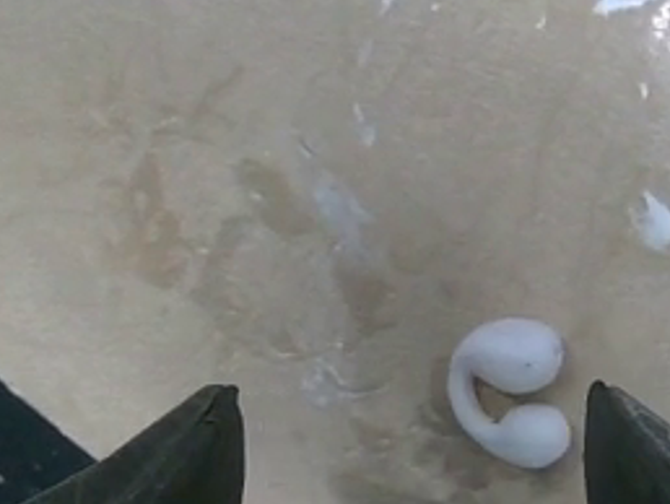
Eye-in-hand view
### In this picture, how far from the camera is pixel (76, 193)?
21.2 cm

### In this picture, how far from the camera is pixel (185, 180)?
20.6 cm

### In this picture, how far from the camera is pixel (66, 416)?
21.6 cm

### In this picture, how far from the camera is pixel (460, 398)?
18.7 cm

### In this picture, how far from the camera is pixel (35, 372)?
21.7 cm

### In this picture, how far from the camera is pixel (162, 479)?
10.6 cm

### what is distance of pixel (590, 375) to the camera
18.8 cm

